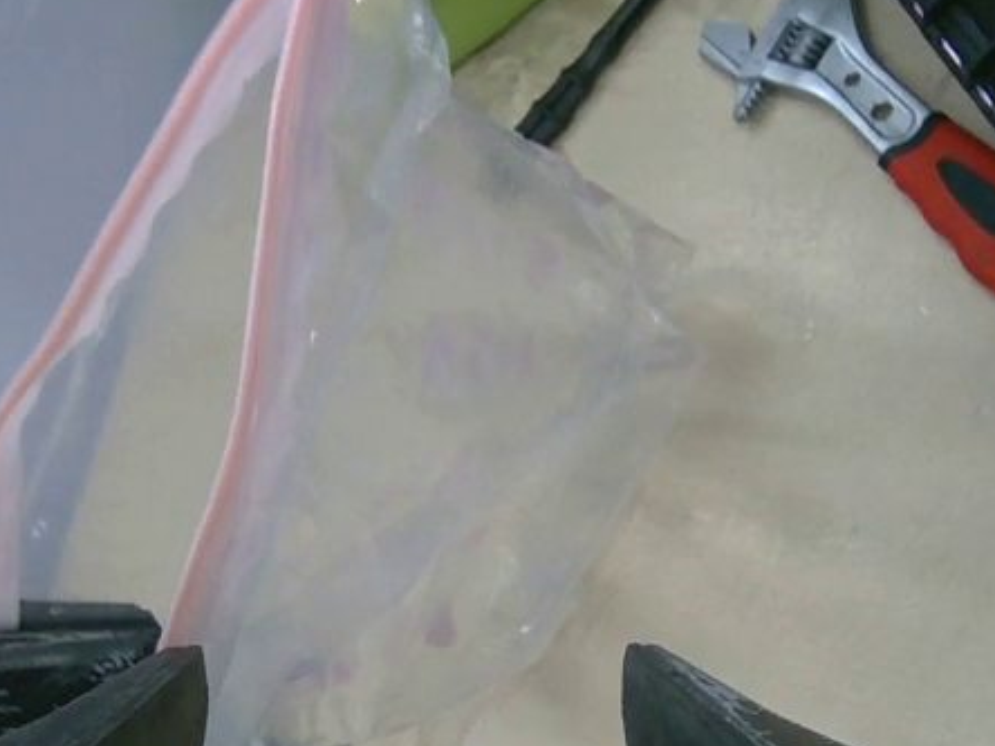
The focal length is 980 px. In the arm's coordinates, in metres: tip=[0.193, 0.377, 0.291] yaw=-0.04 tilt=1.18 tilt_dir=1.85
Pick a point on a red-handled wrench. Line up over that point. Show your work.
Red-handled wrench: pixel (980, 202)
Where the gripper would land: (866, 721)
Offset right in the image ~ 0.074 m
Offset up in the image ~ 0.180 m
Image right, in the arm's axes = (cos(yaw), sin(yaw)) = (cos(-0.04), sin(-0.04)) = (0.999, -0.040)
Image up, in the arm's axes = (-sin(yaw), cos(yaw)) = (0.040, 0.999)
Move = offset right * image right + offset up * image up = 0.074 * (0.999, -0.040) + 0.180 * (0.040, 0.999) = (0.081, 0.177) m
New position = tip + move = (0.193, 0.377) + (0.081, 0.177) = (0.274, 0.554) m
Distance to move = sqrt(0.081**2 + 0.177**2) = 0.195 m
Lined up to begin with (within 0.02 m)? 0.195 >= 0.02, so no
